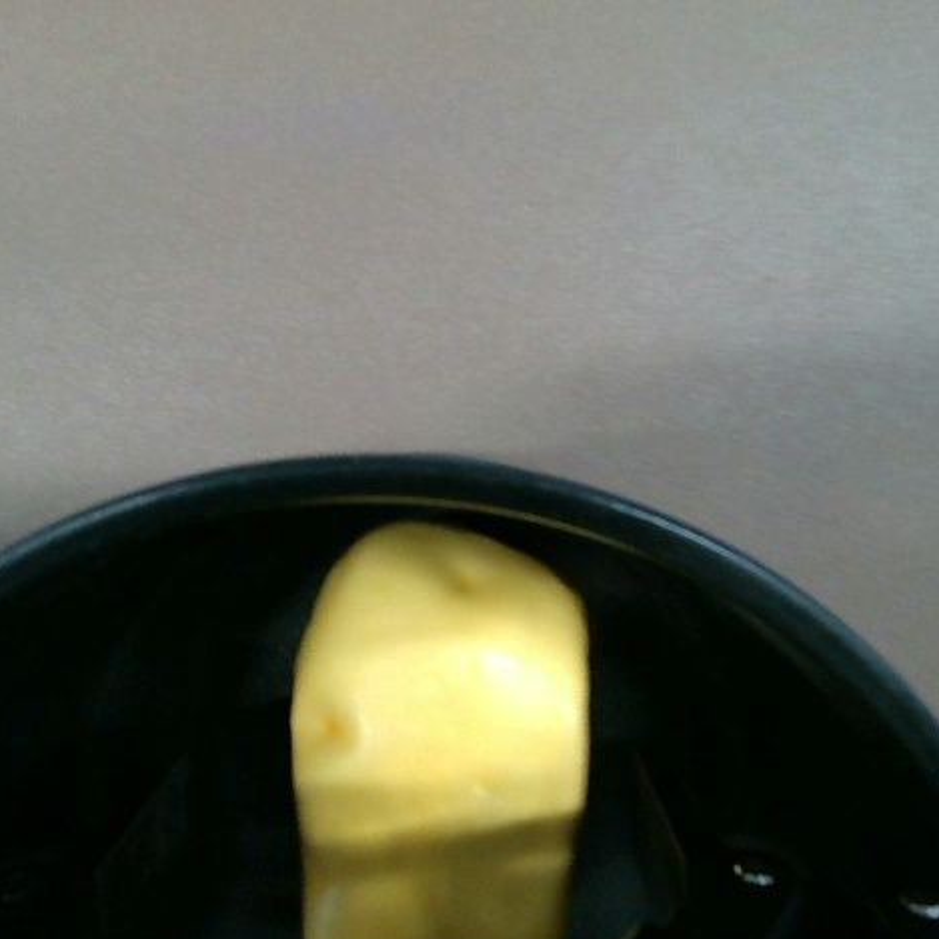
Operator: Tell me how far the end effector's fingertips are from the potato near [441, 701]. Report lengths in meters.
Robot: I'd put it at 0.049 meters.
